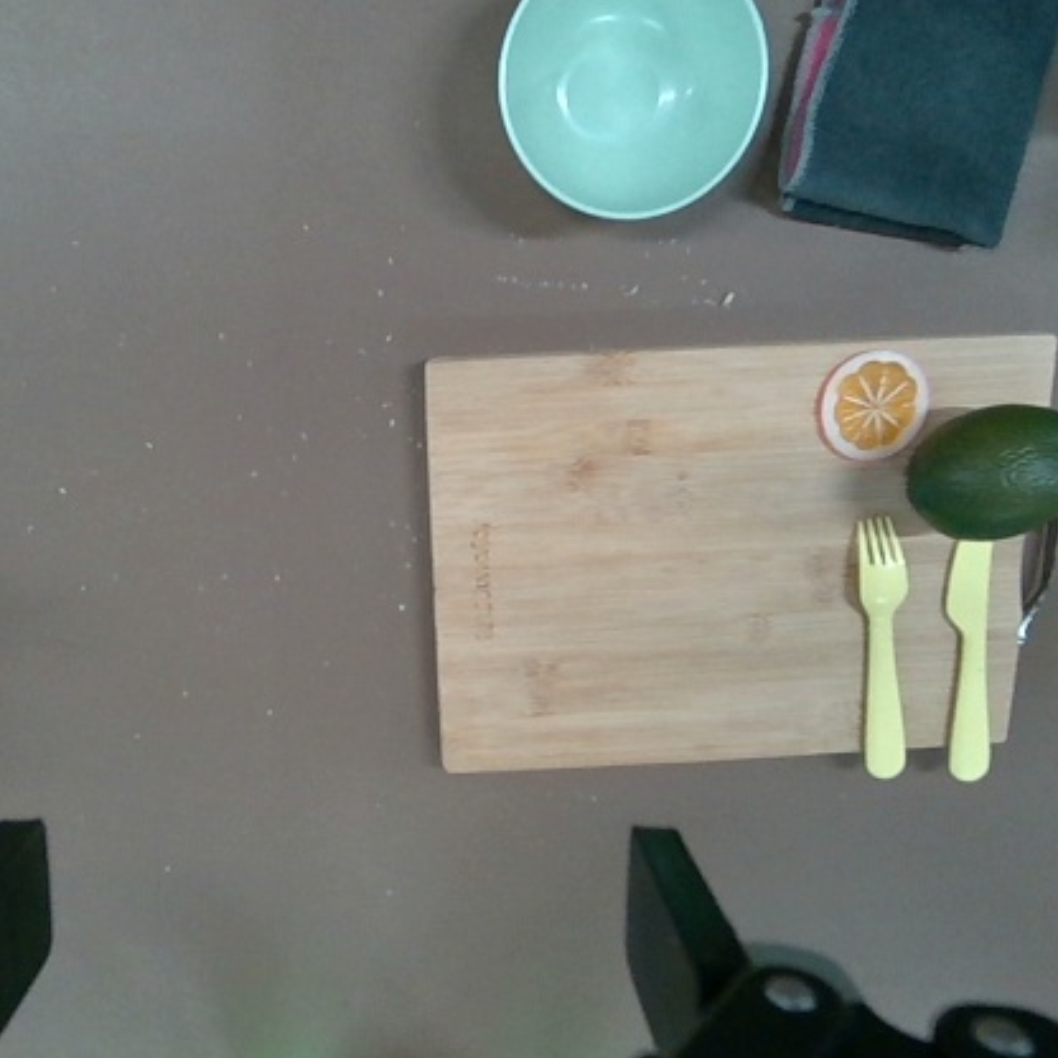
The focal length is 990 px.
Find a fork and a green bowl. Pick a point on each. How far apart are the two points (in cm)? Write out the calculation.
Fork: at (883, 578), depth: about 52.3 cm
Green bowl: at (637, 49), depth: about 46.3 cm
Gap in the image plane: about 29.4 cm
Depth gap = 52.3 - 46.3 = 6.0 cm
Distance = sqrt(gap in the image plane^2 + depth gap^2) = sqrt(29.4^2 + 6.0^2) = 30.0 cm
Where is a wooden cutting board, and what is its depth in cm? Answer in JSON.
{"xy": [647, 512], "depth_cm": 52.4}
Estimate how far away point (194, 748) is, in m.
0.576
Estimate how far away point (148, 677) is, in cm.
56.3
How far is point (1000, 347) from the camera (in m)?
0.504
